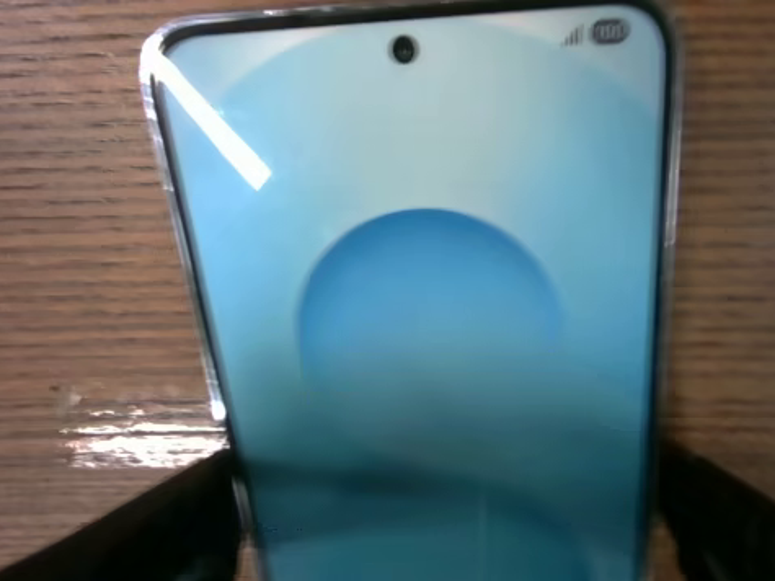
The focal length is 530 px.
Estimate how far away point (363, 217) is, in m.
0.07
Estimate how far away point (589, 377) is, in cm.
8.2
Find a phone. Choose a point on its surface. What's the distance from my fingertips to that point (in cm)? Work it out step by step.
Where the fingertips would meet: at (462, 482), depth ~ 9.5 cm
Phone: at (418, 152), depth ~ 7.3 cm
Ahead = object depth - fingertip depth = 7.3 - 9.5 = -2.2 cm
Right of the fingertips ~ -0.6 cm
Down from the fingertips ~ -5.3 cm
Distance = sqrt(ahead**2 + right**2 + down**2) = sqrt((-2.2)**2 + (-0.6)**2 + (-5.3)**2) = 5.8 cm
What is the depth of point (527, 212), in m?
0.07
